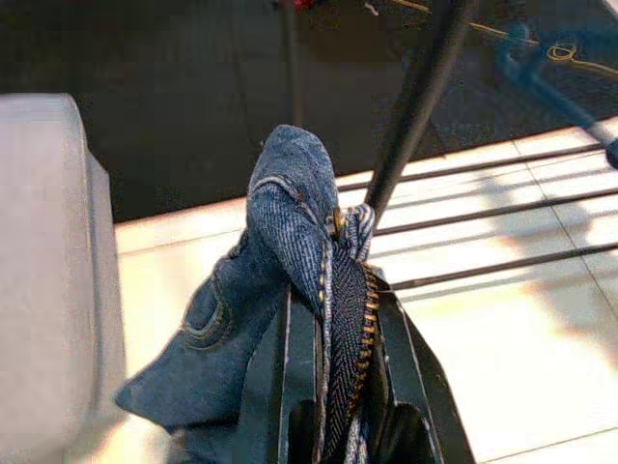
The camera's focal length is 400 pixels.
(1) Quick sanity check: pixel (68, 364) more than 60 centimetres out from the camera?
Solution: No
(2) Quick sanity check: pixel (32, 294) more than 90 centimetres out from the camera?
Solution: No
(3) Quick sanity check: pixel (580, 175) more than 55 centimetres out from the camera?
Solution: Yes
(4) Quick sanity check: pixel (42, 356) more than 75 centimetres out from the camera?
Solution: No
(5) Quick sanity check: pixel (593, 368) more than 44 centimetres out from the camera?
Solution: Yes
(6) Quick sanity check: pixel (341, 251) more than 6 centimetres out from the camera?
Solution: Yes
